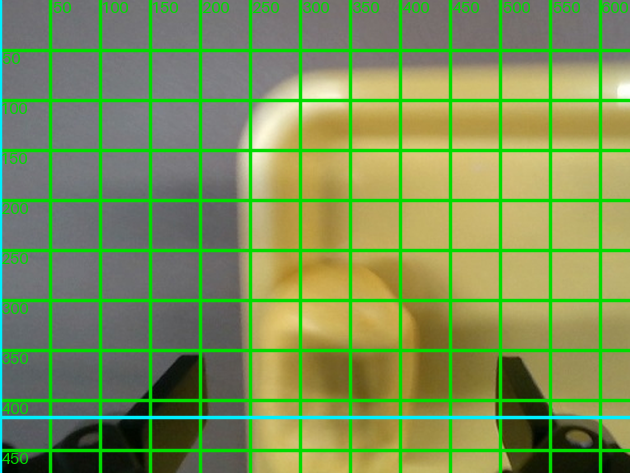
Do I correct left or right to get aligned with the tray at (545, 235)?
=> Right.
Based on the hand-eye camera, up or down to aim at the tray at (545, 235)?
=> Up.
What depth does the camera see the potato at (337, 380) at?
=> 0.190 meters.
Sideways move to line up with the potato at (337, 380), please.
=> 0.007 meters to the left.
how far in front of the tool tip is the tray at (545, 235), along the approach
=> 0.047 meters.
